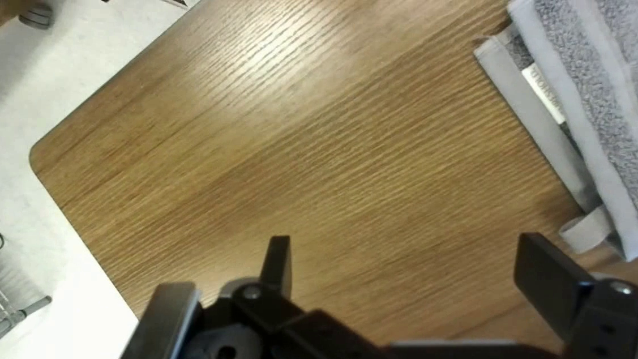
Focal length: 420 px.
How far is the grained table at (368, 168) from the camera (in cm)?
31.7
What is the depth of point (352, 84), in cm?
27.5
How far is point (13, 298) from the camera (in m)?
1.284
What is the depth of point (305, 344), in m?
0.086
